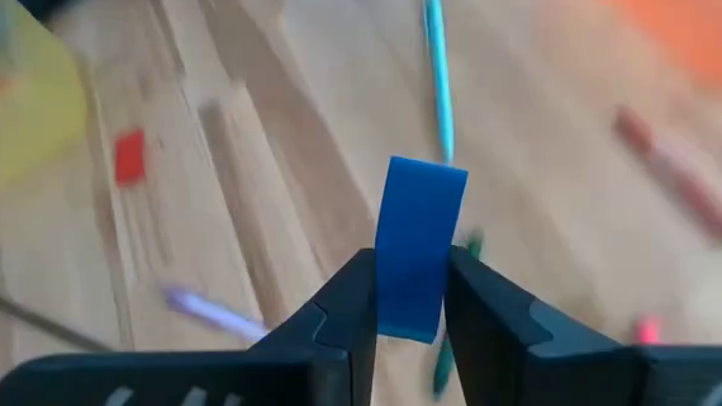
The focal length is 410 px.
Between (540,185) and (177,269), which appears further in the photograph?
(177,269)

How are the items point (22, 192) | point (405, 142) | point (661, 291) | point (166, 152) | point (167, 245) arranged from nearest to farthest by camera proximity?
point (661, 291) → point (405, 142) → point (167, 245) → point (166, 152) → point (22, 192)

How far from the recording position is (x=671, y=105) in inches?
8.97

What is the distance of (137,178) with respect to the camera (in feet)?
1.060

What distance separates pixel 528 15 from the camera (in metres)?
0.275

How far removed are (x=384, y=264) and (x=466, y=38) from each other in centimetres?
23.4

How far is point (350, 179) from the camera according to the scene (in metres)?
0.270

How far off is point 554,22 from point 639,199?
13.3 centimetres

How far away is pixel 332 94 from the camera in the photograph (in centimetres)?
29.8

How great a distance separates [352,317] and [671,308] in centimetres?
20.1

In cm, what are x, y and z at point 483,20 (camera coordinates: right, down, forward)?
(8.7, -12.9, 28.4)

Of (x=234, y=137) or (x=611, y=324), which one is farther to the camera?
(x=234, y=137)

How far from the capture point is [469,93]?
0.877ft

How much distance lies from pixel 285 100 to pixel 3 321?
0.866 feet

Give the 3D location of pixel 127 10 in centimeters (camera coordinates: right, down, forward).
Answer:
(-23.1, -19.0, 40.7)

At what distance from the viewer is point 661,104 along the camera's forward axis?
0.754ft

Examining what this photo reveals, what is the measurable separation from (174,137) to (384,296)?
284 millimetres

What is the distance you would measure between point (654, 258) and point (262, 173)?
0.241 meters

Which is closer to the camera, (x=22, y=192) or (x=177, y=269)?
(x=177, y=269)

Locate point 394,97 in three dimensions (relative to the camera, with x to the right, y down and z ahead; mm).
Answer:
(24, -73, 283)

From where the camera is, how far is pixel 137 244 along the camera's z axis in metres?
0.301

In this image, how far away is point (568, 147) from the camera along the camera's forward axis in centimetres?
23.6

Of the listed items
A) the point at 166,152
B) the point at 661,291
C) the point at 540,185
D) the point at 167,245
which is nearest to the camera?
the point at 661,291
